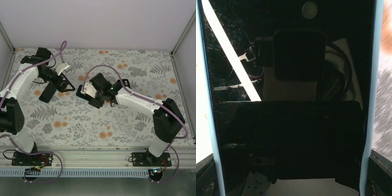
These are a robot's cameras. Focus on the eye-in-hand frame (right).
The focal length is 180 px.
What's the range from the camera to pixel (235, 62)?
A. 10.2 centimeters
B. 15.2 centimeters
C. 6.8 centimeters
C. 6.8 centimeters

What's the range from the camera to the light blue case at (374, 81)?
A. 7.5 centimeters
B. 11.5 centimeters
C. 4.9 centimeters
A. 7.5 centimeters

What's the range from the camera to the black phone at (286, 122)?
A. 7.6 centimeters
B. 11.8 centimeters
A. 7.6 centimeters

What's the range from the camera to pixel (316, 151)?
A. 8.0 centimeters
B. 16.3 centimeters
A. 8.0 centimeters

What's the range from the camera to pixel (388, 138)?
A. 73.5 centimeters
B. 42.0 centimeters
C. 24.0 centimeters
C. 24.0 centimeters

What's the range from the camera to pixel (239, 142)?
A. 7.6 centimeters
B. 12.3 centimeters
A. 7.6 centimeters

